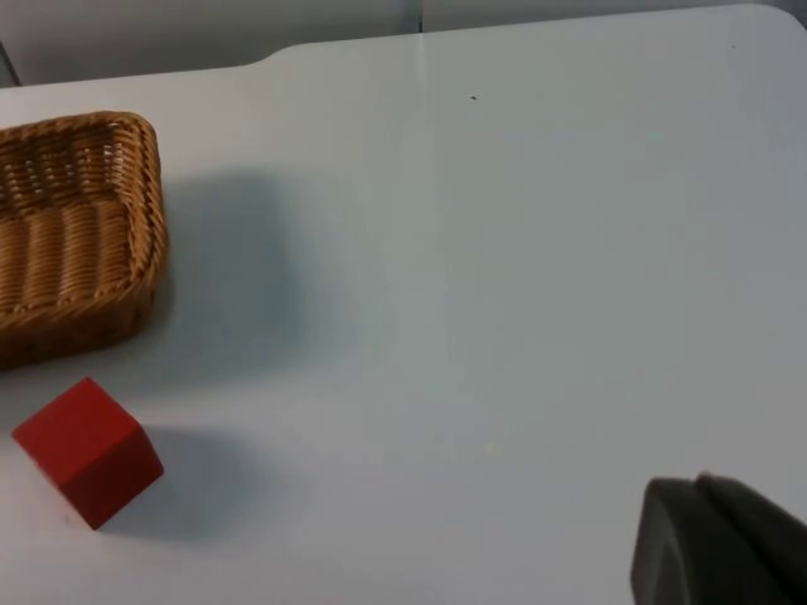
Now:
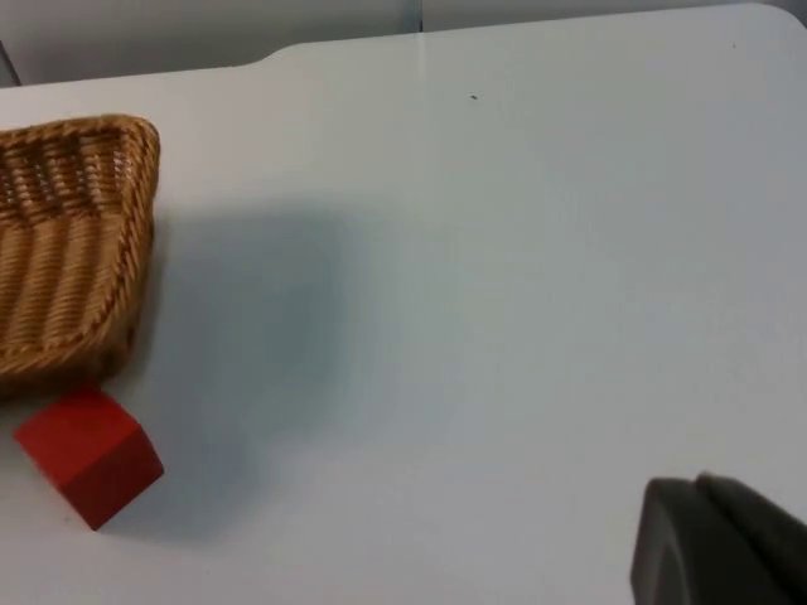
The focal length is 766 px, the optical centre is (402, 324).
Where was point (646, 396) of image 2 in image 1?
[646, 396]
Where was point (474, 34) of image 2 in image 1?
[474, 34]
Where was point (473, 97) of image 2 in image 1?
[473, 98]
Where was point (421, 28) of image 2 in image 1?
[421, 29]
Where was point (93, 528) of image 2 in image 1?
[93, 528]
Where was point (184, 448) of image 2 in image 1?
[183, 447]
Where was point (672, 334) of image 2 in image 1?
[672, 334]
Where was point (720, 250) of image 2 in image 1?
[720, 250]
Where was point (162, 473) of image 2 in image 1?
[161, 472]
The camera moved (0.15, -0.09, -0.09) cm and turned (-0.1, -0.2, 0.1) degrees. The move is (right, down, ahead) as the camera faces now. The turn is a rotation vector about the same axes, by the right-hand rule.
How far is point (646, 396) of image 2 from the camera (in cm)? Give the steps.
Same point in image 1: (646, 396)
Lens distortion: small
Without the rotation = (646, 396) rotated by (0.1, 0.2, -0.1) degrees = (649, 394)
Shift in x = 649 − 646 = 3 px, too small to triangulate
Estimated depth ≈ 46.0 cm
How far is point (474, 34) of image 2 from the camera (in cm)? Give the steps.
Same point in image 1: (474, 34)
Lens distortion: small
Without the rotation = (474, 34) rotated by (0.1, 0.2, -0.1) degrees = (476, 32)
Shift in x = 476 − 474 = 2 px, too small to triangulate
Estimated depth ≈ 74.1 cm
